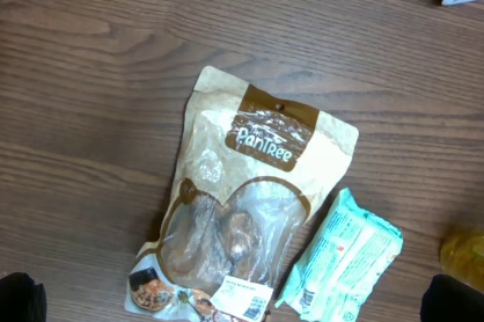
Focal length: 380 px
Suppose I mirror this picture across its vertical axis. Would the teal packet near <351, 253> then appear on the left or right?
Left.
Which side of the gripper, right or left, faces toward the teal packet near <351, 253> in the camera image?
Right.
